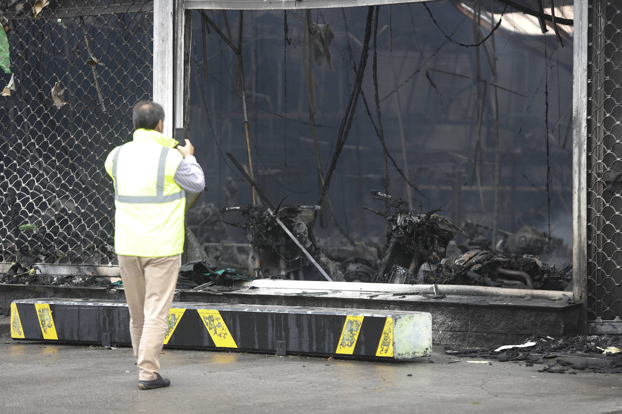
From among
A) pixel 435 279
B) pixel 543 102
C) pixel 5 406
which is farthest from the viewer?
pixel 543 102

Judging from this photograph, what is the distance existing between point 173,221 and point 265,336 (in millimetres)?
2874

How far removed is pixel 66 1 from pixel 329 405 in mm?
9146

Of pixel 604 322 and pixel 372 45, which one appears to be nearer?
pixel 604 322

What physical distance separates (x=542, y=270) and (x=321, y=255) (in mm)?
3148

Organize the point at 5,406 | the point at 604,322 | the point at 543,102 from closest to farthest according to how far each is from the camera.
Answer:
the point at 5,406
the point at 604,322
the point at 543,102

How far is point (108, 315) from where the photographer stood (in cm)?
1263

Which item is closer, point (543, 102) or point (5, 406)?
point (5, 406)

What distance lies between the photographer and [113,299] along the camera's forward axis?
14953mm

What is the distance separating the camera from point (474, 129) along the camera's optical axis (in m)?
23.5

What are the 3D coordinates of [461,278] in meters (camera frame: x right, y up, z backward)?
(1.51, -0.72, -15.16)

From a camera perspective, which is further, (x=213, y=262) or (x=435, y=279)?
(x=213, y=262)

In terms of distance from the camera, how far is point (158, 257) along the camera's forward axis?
9.02 metres

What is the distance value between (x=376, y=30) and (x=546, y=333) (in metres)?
10.6

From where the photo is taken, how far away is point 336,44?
22937mm

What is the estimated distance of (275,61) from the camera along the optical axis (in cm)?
2372

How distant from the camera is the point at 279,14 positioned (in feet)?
74.5

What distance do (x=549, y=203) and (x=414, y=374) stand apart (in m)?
12.8

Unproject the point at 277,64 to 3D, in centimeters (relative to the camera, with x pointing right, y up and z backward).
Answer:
(-53, 225, -2373)

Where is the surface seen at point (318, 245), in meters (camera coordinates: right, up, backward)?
(0.11, -0.57, -22.55)

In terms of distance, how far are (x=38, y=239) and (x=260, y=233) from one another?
2.65 meters

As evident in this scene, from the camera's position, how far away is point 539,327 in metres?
12.1

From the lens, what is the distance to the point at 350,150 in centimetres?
2387
